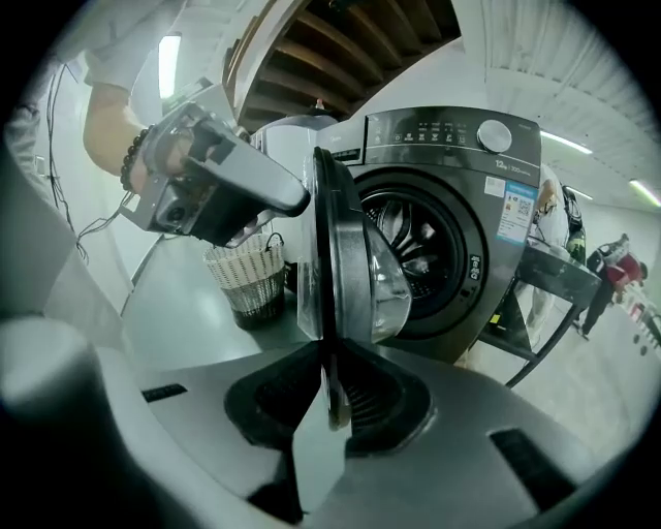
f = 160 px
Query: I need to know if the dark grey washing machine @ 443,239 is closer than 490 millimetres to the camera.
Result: yes
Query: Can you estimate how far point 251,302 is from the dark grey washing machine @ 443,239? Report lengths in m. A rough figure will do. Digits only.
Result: 0.79
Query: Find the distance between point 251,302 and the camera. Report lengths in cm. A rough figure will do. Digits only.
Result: 70
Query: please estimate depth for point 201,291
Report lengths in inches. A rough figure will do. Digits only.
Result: 40
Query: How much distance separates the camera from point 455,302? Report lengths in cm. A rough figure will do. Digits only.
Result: 32
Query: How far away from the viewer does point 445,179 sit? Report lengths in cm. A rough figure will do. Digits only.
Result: 25
